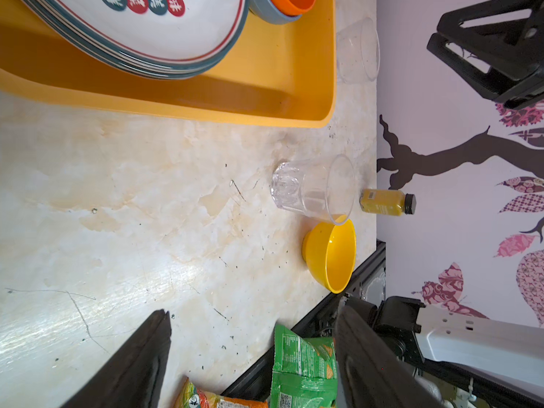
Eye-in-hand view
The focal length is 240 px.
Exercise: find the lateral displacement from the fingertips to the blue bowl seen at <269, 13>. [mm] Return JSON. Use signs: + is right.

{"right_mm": 27}

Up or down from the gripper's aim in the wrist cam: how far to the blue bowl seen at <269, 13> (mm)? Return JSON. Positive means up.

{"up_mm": 125}

